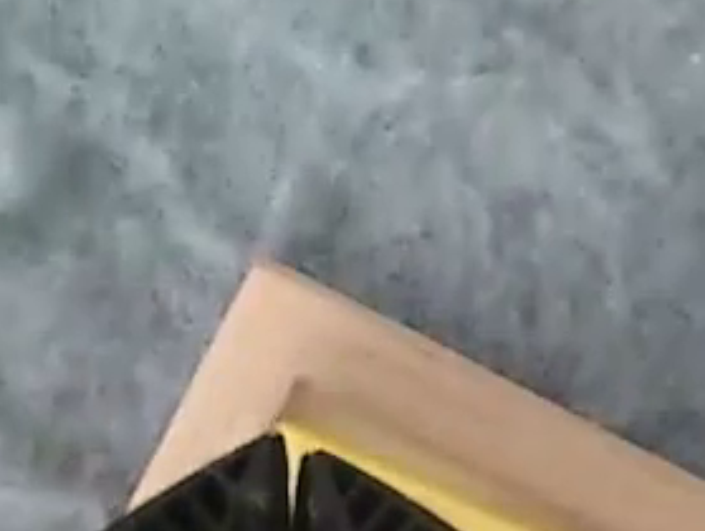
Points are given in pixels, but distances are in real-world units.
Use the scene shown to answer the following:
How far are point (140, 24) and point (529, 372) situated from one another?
0.206ft

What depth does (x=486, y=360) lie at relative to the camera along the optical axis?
0.464 feet

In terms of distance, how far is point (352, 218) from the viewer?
13.8 centimetres

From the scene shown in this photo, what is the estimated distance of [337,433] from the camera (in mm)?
136

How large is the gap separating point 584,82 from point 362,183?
0.029 m

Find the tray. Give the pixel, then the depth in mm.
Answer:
(420, 378), 137 mm

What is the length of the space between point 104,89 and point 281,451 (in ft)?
0.155

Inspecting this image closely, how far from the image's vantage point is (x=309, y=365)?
5.28 inches

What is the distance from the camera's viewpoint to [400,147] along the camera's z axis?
137 millimetres

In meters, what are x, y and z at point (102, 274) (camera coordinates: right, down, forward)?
(-0.030, 0.001, 0.137)

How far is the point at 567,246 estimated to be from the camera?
140 mm

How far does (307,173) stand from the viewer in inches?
5.39

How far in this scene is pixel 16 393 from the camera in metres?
0.139

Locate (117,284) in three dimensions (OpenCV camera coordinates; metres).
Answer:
(-0.028, 0.002, 0.138)

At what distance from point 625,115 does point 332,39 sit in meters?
0.036
